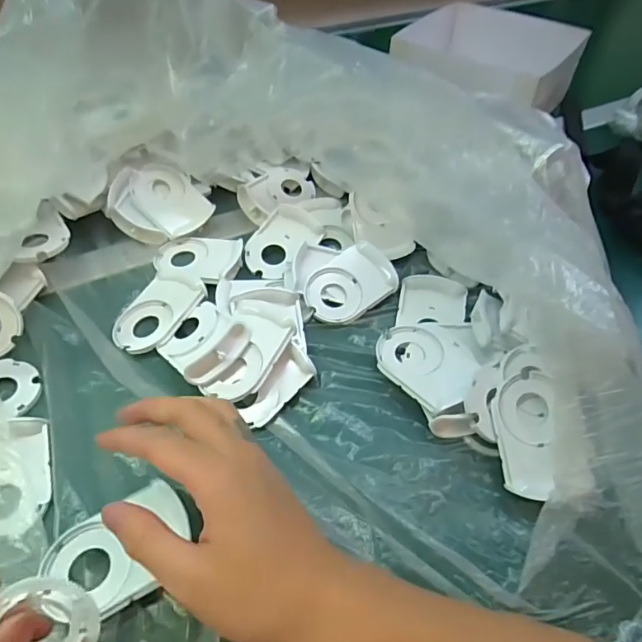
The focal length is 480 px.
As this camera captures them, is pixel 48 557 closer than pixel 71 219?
Yes

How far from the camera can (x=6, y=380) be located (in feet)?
1.19

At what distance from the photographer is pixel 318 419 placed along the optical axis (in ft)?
1.17

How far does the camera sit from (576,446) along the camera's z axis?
30.5 cm

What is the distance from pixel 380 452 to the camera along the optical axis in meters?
0.34

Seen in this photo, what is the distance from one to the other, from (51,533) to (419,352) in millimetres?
277

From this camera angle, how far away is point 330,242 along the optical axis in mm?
484

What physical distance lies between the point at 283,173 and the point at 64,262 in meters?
0.24

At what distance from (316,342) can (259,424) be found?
8.9cm

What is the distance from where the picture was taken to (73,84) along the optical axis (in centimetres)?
42.6

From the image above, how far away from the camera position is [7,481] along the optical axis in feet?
1.00

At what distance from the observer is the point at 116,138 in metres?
0.49

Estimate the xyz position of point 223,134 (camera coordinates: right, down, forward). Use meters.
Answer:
(-0.098, -0.188, 0.482)

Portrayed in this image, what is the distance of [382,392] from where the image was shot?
370 mm

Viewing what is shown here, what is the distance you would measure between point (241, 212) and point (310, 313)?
0.16 m

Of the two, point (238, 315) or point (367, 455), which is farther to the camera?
point (238, 315)

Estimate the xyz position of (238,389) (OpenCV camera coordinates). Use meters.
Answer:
(-0.060, 0.050, 0.351)

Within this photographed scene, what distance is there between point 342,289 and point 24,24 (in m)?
0.30

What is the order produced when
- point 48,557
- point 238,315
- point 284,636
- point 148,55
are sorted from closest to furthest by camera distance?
point 284,636
point 48,557
point 238,315
point 148,55

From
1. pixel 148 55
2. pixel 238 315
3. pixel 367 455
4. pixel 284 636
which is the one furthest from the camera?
pixel 148 55

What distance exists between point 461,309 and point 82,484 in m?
0.32

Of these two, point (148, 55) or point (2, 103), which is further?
point (148, 55)

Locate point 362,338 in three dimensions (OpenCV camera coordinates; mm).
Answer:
(35, 15, 408)
